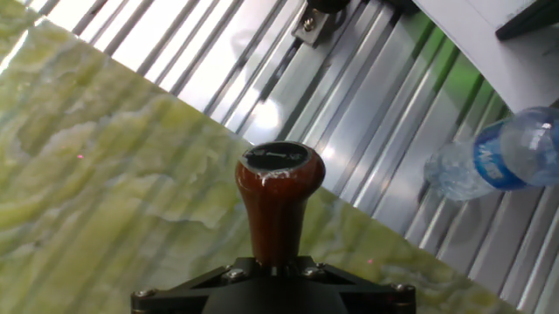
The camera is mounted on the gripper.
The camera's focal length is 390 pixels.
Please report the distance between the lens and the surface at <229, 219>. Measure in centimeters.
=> Roughly 39.0cm.
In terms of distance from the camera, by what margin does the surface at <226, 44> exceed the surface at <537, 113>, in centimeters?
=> It's 13.4cm farther away.
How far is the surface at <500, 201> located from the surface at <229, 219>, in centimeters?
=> I'd say 29.2cm.
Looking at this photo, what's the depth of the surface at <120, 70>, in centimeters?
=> Around 40.6cm.
